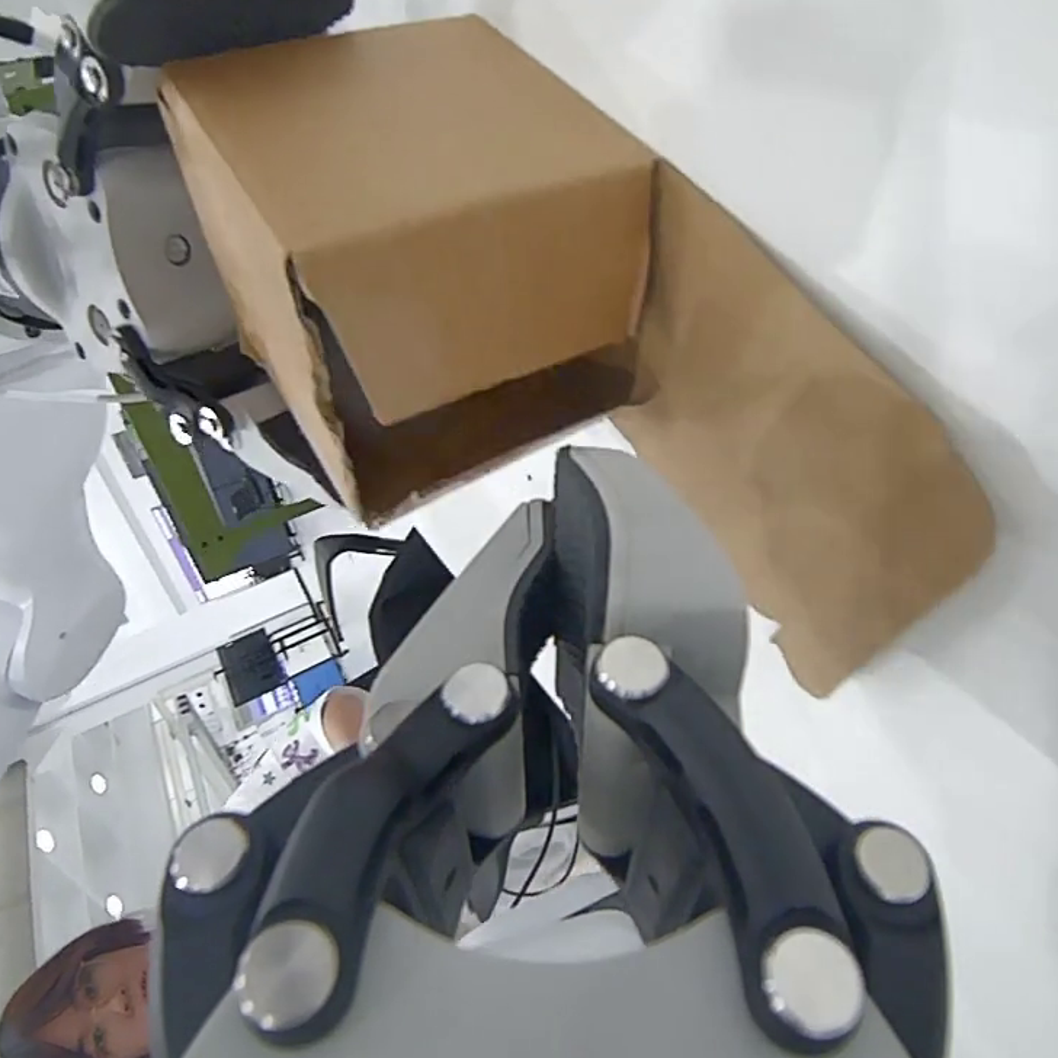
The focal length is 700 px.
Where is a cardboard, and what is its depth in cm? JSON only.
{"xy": [455, 263], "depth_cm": 12.8}
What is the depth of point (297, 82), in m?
0.141
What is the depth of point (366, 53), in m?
0.153
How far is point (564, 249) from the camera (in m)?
0.141
